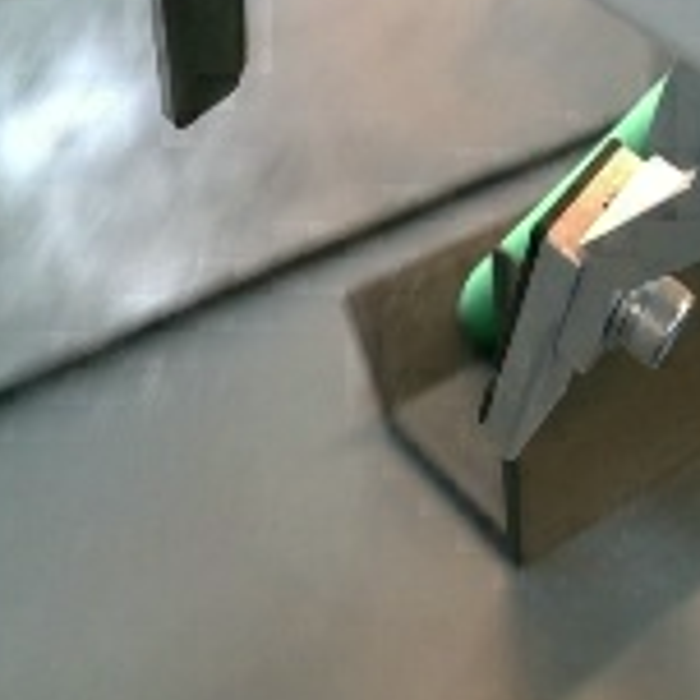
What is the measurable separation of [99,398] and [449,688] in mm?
221

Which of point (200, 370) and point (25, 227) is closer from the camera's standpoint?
point (200, 370)

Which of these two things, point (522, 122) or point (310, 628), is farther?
point (522, 122)

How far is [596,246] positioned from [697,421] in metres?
0.166

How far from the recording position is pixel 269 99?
44.0 cm

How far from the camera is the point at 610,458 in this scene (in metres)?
0.225

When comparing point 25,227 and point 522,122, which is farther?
point 522,122

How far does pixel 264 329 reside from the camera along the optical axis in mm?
371

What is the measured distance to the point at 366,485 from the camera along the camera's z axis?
0.854 feet

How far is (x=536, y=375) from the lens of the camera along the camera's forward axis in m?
0.114

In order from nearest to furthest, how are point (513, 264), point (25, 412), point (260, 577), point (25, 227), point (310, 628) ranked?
point (513, 264), point (310, 628), point (260, 577), point (25, 412), point (25, 227)

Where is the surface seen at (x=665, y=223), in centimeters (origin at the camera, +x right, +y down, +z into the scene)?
(3.9, -1.2, 9.3)

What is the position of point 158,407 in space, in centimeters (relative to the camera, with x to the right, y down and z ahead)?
(-8.9, 2.0, 32.9)

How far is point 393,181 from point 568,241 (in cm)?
34.7

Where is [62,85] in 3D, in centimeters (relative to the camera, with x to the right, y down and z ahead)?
(-16.9, -11.7, 41.4)

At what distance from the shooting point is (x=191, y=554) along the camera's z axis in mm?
247

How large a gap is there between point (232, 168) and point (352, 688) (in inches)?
10.95

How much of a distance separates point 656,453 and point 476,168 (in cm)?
24.9

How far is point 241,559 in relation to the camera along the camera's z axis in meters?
0.241

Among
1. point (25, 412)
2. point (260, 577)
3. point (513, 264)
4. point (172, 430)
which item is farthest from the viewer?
point (25, 412)

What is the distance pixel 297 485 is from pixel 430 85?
271 millimetres

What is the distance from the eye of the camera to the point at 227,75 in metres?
0.164

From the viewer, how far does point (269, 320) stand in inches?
14.86
